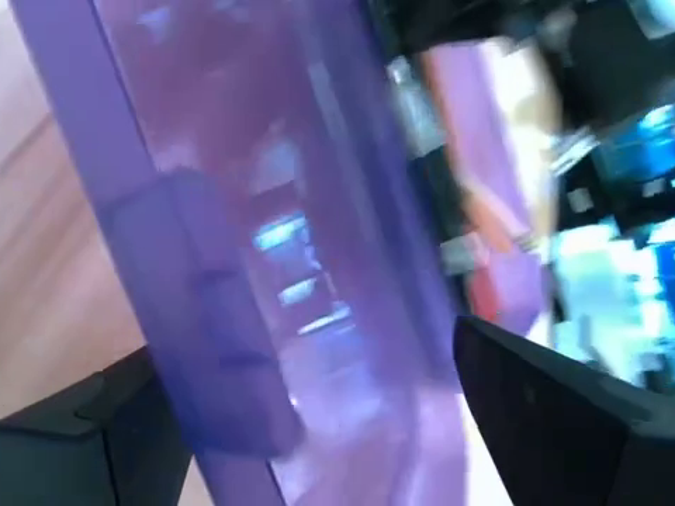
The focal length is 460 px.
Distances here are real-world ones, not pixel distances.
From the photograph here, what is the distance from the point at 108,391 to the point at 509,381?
69 mm

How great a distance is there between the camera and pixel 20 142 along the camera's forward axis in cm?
11.3

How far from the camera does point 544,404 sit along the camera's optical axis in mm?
78

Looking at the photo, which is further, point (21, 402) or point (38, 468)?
point (21, 402)

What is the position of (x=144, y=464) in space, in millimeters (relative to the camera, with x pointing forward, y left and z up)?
(65, 29, -32)

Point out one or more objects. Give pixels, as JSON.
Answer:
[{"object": "lid", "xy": [252, 239]}]

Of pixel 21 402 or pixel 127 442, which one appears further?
pixel 21 402

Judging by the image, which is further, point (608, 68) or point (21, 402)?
point (608, 68)

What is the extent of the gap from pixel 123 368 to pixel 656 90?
0.567ft

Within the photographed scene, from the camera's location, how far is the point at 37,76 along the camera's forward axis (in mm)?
119

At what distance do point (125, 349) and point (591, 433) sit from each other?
0.11 m

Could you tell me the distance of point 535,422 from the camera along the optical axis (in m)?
0.08

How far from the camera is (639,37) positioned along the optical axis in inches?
6.06

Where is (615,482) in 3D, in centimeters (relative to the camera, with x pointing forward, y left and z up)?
(6.4, -3.7, -3.1)

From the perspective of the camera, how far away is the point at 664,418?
64 mm

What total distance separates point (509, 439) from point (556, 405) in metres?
0.02

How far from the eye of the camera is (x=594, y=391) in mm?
72

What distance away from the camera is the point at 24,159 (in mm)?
113
